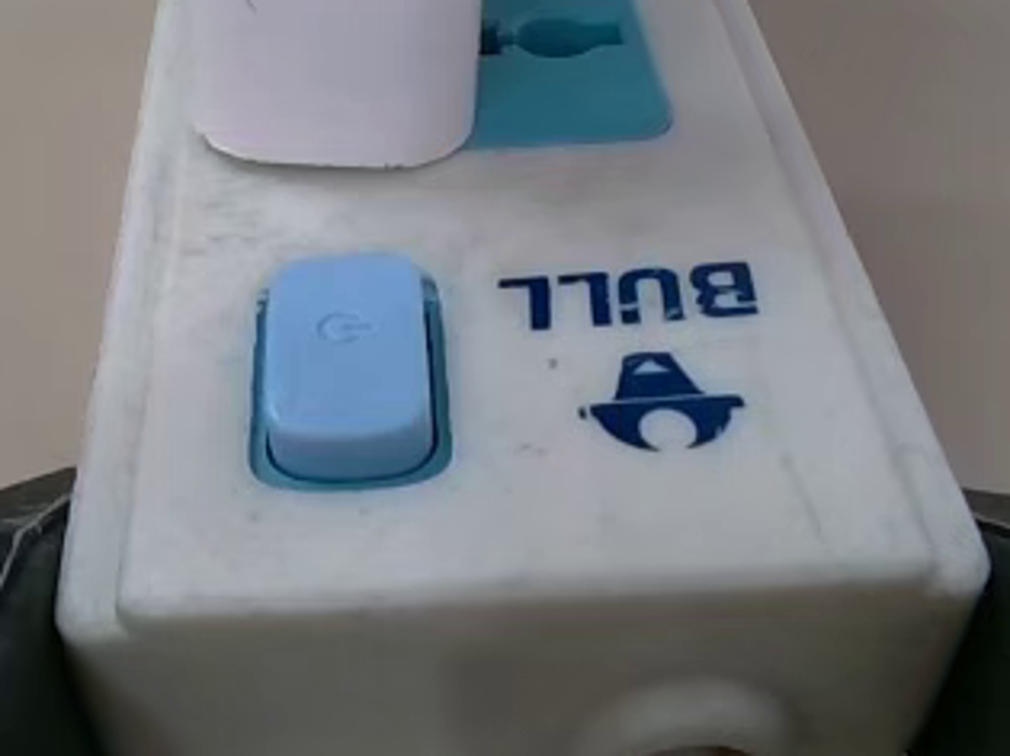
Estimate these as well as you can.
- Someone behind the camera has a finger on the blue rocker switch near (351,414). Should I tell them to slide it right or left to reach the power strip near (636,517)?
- Right
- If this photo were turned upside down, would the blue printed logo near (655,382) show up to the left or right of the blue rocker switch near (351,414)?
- Left
